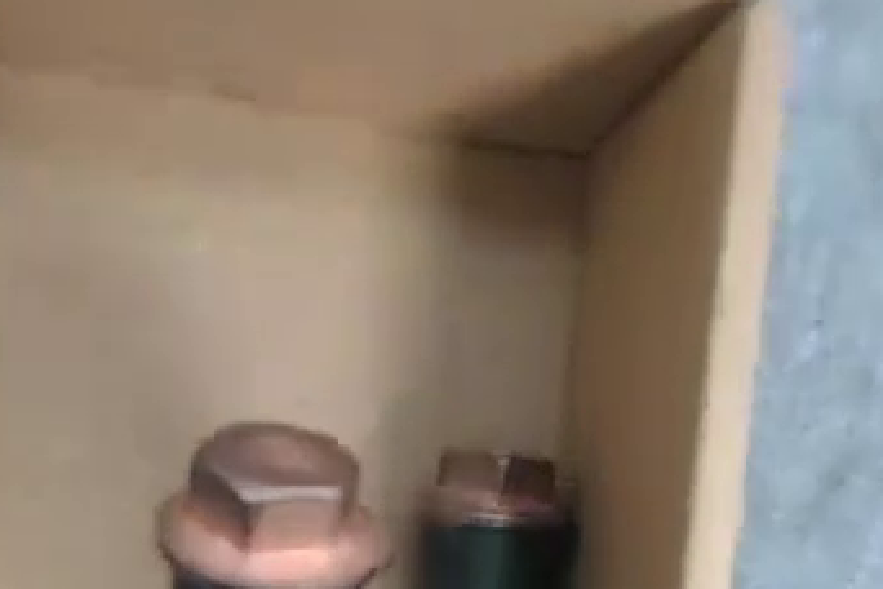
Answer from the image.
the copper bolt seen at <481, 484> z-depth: 14.5cm
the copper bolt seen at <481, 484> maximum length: 1.5cm
